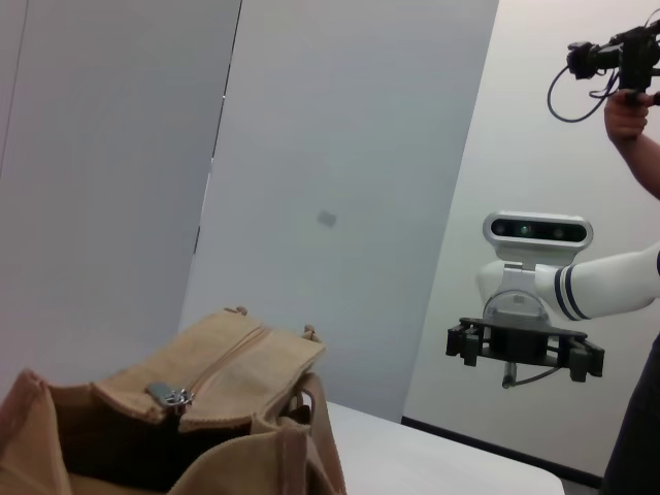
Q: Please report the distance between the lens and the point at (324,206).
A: 999 millimetres
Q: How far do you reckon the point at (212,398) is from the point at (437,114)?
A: 786 millimetres
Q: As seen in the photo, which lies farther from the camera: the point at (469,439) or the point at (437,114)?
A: the point at (469,439)
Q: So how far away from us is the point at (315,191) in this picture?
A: 994 millimetres
